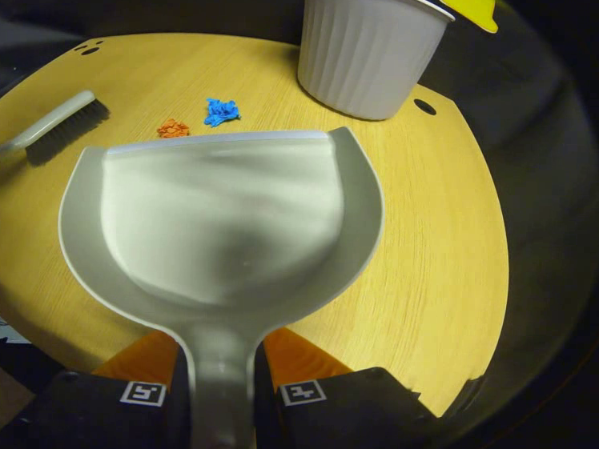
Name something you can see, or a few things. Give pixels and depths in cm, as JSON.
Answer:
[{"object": "dustpan", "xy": [219, 225], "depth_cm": 17.7}, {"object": "orange scrap", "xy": [171, 128], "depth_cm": 26.7}, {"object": "white garbage bin", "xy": [362, 45], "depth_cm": 23.1}]

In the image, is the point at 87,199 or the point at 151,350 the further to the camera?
the point at 87,199

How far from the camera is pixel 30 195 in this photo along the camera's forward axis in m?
0.189

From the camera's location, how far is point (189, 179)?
0.174m

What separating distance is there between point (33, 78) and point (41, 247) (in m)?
0.617

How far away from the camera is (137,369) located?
0.245 feet

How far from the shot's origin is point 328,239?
18.6cm

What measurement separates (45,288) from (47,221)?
94 mm

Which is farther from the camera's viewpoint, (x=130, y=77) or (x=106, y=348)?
(x=130, y=77)

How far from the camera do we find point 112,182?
0.518 ft

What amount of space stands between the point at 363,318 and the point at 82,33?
1021 millimetres

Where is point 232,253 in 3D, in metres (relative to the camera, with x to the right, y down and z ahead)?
(-0.046, 0.023, 0.175)

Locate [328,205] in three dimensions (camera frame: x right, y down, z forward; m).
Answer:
(0.023, -0.016, 0.193)

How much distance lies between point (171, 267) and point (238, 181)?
0.283ft

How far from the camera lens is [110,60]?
34.1 cm

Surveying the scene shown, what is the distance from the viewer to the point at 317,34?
24.9 cm

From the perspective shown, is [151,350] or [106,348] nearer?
[151,350]

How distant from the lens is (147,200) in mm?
165
